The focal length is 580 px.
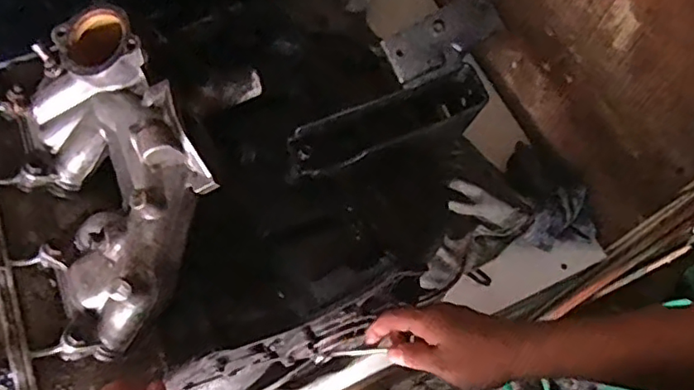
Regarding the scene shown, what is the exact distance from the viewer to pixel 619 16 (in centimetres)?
59.4

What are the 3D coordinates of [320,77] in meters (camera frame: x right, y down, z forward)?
(-0.028, -0.125, 0.619)

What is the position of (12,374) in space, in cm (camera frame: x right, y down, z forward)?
(-23.3, 12.5, 40.4)

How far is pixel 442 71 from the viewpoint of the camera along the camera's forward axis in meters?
0.55

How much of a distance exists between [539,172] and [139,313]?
0.58 meters

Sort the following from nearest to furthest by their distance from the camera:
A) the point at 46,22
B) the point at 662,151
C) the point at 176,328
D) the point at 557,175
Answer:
the point at 176,328 < the point at 662,151 < the point at 46,22 < the point at 557,175

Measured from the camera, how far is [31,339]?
1.371ft

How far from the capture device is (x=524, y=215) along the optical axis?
724 mm

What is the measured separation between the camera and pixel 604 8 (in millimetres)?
607

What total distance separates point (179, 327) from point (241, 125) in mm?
202

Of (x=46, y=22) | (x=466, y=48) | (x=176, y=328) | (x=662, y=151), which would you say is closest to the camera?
(x=176, y=328)

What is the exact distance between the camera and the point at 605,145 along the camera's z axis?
69.5 cm

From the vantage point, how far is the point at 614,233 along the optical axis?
2.436 feet

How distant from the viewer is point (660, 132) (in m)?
0.61

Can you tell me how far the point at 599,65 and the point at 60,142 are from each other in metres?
0.55

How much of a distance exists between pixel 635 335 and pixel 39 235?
17.85 inches

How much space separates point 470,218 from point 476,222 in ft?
0.03

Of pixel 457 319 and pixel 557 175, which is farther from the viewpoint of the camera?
pixel 557 175

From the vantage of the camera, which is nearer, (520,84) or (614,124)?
(614,124)

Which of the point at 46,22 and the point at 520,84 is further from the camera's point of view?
the point at 520,84

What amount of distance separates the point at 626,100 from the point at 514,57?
0.19 meters

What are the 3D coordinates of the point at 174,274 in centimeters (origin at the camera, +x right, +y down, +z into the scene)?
(-13.0, 5.9, 43.6)

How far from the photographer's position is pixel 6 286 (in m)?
0.43
